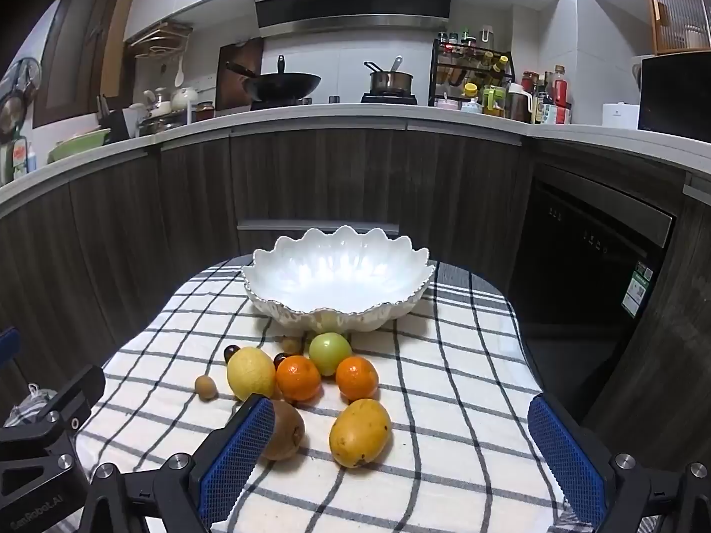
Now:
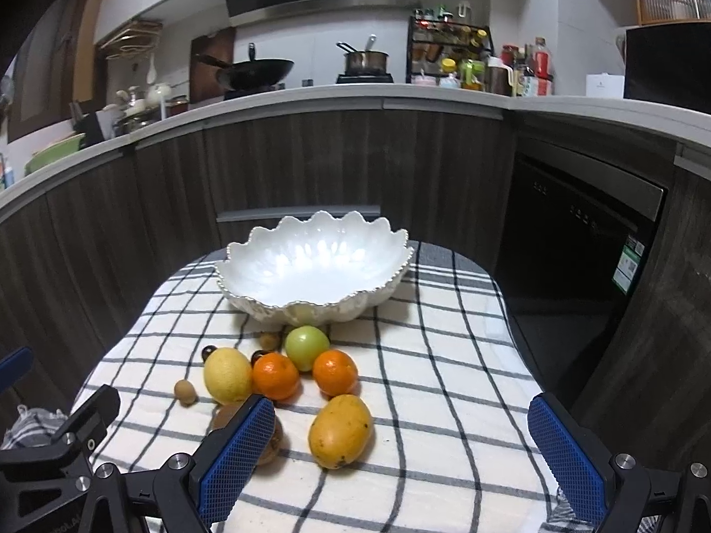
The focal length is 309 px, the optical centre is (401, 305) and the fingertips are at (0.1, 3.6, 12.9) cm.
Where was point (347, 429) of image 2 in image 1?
[368, 430]
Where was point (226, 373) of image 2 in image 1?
[250, 371]
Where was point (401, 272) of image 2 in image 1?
[422, 288]
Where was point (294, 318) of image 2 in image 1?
[318, 324]
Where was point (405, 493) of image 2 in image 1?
[419, 494]
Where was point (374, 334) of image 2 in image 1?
[393, 345]
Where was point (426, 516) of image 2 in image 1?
[439, 516]
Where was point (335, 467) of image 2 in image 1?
[353, 466]
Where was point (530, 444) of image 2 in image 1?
[538, 454]
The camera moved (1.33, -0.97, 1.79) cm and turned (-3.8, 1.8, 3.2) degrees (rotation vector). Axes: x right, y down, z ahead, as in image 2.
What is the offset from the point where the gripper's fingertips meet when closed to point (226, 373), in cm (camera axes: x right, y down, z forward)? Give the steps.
Match in image 1: (250, 371)
Lens distortion: too large to triangulate
Depth by eye: about 24.9 cm
Right of the camera: about -16.3 cm
Down from the camera: about 6.3 cm
From the fingertips = (right, down, depth) - fingertips = (-16.3, 6.3, 24.9) - (0.1, 3.6, 12.9) = (-16.4, 2.7, 12.0) cm
Between the fingers? no
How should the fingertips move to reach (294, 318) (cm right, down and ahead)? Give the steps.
Match in image 1: (318, 324)
Lens distortion: too large to triangulate
Depth by eye: about 32.3 cm
Right of the camera: about -11.7 cm
Down from the camera: about 1.4 cm
From the fingertips = (right, down, depth) - fingertips = (-11.7, 1.4, 32.3) - (0.1, 3.6, 12.9) = (-11.8, -2.2, 19.4) cm
Between the fingers? no
